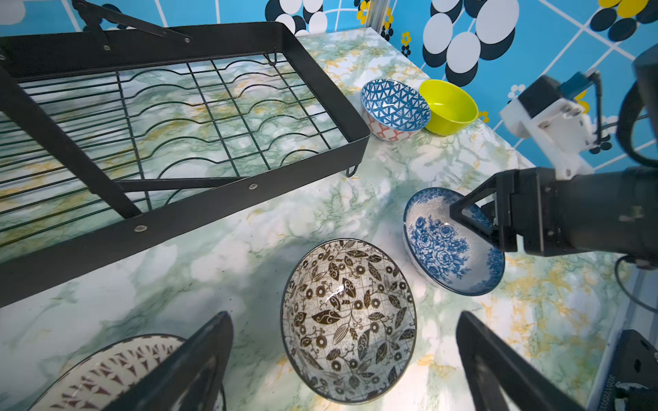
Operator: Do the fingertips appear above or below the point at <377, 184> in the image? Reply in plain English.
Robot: The fingertips appear below the point at <377, 184> in the image.
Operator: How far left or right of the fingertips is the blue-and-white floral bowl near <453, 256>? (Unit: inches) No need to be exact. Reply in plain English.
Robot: Something like 6 inches to the right.
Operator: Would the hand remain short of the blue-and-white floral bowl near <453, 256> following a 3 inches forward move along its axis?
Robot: Yep
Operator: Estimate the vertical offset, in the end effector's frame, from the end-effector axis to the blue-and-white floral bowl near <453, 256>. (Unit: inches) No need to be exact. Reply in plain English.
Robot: Go 4 inches down.
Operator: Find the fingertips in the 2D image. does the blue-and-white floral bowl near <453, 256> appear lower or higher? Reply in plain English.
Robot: In the 2D image, the blue-and-white floral bowl near <453, 256> appears higher than the fingertips.
